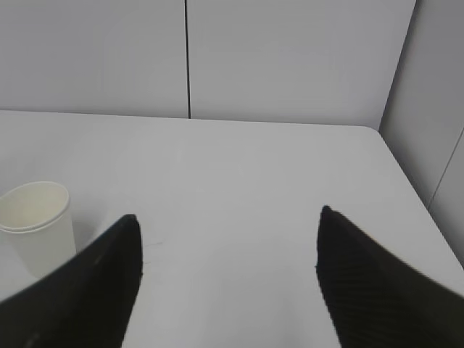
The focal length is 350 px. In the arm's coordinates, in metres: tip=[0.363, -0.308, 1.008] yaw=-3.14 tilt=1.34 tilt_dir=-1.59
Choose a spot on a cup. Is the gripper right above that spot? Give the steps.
Cup: pixel (38, 227)
Where the gripper would land: below the picture
Error right in the picture ≈ -0.171 m
Error up in the picture ≈ 0.159 m
Picture right, in the arm's axes = (cos(yaw), sin(yaw)) = (cos(-3.14), sin(-3.14)) = (-1.000, -0.002)
Picture up, in the arm's axes = (-sin(yaw), cos(yaw)) = (0.002, -1.000)
Move = error right × picture right + error up × picture up = -0.171 × (-1.000, -0.002) + 0.159 × (0.002, -1.000) = (0.171, -0.159) m
New position = tip + move = (0.363, -0.308) + (0.171, -0.159) = (0.534, -0.467) m
Length of the move = √(0.171² + (-0.159)²) = 0.233 m
Lined up (within 0.02 m)? 0.233 ≥ 0.02, so no
